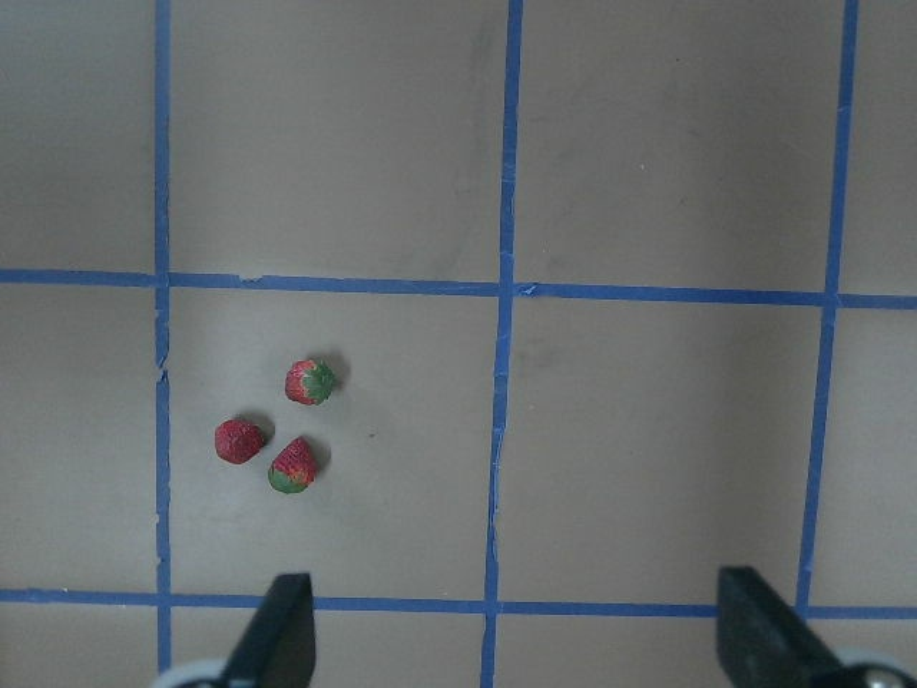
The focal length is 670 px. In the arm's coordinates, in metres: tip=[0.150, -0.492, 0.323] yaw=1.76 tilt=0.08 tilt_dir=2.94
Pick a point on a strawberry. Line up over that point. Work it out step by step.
Strawberry: pixel (291, 473)
Where the gripper would land: (469, 411)
Offset right in the picture ≈ -0.123 m
Offset up in the picture ≈ -0.036 m
Picture right, in the arm's axes = (cos(yaw), sin(yaw)) = (cos(1.76), sin(1.76)) = (-0.188, 0.982)
Picture up, in the arm's axes = (-sin(yaw), cos(yaw)) = (-0.982, -0.188)
Move = offset right * picture right + offset up * picture up = -0.123 * (-0.188, 0.982) + (-0.036) * (-0.982, -0.188) = (0.058, -0.114) m
New position = tip + move = (0.150, -0.492) + (0.058, -0.114) = (0.208, -0.606) m
Distance to move = sqrt(0.058^2 + (-0.114)^2) = 0.128 m
Lined up before the move (within 0.02 m)? 0.128 >= 0.02, so no
